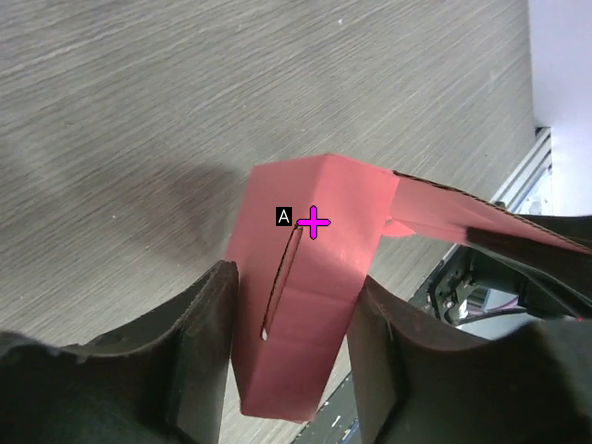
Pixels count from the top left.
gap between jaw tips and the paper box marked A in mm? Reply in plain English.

Something like 50 millimeters.

